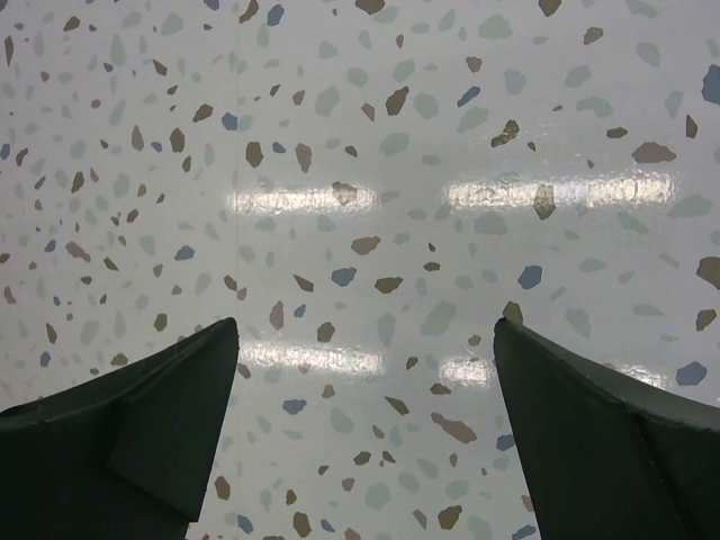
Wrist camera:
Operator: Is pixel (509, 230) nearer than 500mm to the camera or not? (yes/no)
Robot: Yes
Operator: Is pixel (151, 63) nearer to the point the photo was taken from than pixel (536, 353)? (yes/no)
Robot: No
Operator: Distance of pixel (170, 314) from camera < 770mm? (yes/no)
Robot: Yes
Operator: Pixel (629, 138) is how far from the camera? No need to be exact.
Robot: Approx. 247mm
